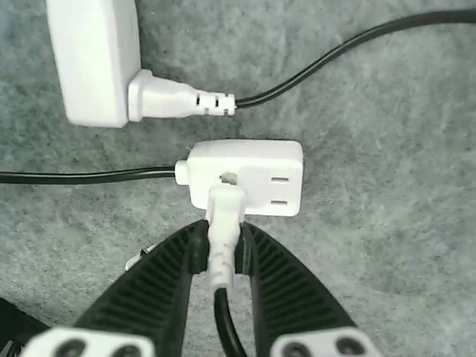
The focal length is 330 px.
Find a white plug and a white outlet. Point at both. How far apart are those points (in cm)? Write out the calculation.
White plug: at (224, 216), depth ≈ 12.8 cm
White outlet: at (256, 175), depth ≈ 13.9 cm
Gap across the image ≈ 2.0 cm
Depth gap = 13.9 - 12.8 = 1.1 cm
Total distance = √(gap across the image² + depth gap²) = √(2.0² + 1.1²) = 2.3 cm
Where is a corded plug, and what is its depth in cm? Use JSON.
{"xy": [167, 100], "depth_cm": 12.3}
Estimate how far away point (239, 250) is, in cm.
12.1
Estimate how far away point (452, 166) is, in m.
0.15
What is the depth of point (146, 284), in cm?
9.0
